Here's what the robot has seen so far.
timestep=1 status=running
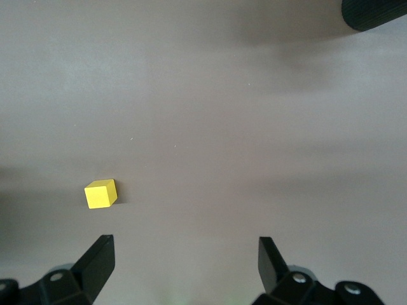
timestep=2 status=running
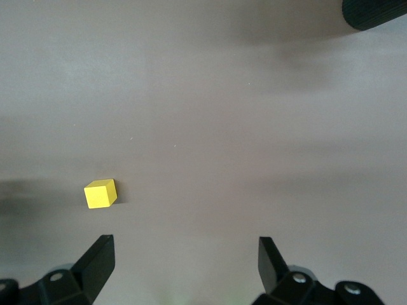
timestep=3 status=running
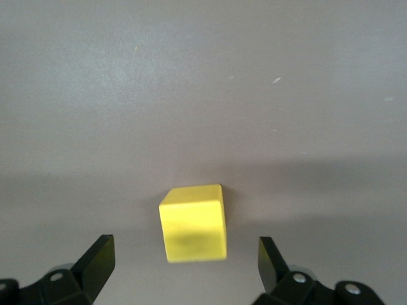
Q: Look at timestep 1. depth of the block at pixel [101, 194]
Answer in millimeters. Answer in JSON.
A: {"result_mm": 533}
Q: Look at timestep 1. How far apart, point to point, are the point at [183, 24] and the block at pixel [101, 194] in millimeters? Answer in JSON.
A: {"result_mm": 399}
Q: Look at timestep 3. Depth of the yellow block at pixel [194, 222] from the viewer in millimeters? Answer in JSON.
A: {"result_mm": 191}
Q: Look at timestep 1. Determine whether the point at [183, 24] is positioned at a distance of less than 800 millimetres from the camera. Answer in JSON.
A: {"result": true}
